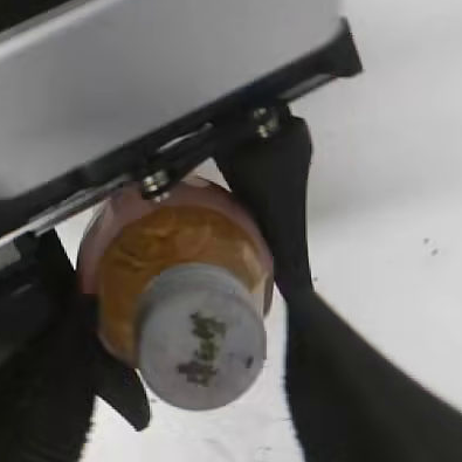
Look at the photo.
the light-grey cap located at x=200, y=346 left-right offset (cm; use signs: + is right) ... 0.1
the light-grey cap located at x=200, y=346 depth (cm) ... 12.3
